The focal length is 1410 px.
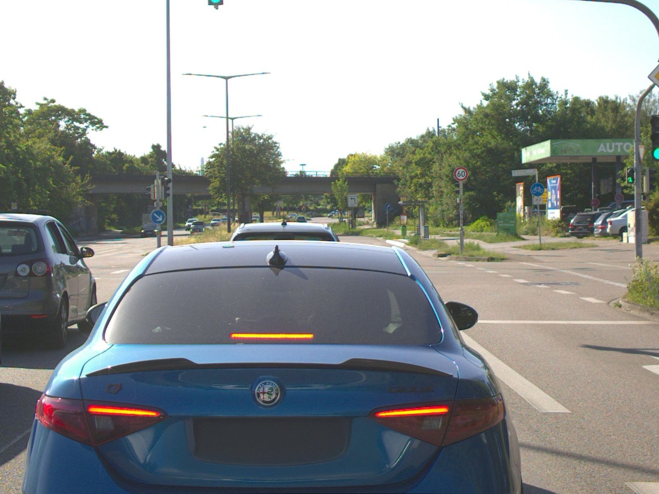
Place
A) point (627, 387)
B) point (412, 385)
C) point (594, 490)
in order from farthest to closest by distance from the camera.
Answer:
point (627, 387) > point (594, 490) > point (412, 385)

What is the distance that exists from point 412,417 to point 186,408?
735 mm

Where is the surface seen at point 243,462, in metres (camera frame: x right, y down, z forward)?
(-0.29, 0.71, 4.68)

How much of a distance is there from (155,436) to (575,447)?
5.55 meters

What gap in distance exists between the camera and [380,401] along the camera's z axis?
4598 mm

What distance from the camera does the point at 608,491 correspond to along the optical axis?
319 inches

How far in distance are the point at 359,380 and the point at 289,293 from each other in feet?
2.02

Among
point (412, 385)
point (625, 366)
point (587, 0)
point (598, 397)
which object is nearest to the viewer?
point (412, 385)

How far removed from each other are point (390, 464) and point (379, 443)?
8 cm

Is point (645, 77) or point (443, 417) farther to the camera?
point (645, 77)

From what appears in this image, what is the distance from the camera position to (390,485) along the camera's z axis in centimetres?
466

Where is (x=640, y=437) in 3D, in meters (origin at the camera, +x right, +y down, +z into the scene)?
(2.24, 1.37, 10.20)

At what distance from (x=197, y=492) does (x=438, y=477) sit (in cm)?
79

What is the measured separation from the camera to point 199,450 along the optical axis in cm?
443

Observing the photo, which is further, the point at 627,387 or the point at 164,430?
the point at 627,387

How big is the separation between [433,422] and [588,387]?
8894 mm

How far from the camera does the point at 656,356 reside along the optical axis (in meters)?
16.2

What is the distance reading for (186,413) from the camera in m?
4.57

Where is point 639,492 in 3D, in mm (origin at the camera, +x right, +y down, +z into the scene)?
(1762, 1392, 8036)

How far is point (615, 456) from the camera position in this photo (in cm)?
933

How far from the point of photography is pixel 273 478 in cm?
463

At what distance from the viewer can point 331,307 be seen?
198 inches

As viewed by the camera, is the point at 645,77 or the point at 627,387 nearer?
the point at 627,387
